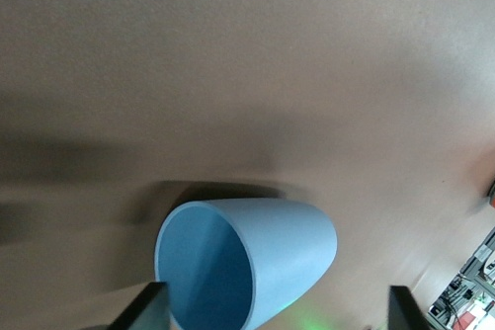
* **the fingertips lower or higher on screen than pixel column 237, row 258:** lower
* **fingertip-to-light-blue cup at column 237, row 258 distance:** 11.0cm
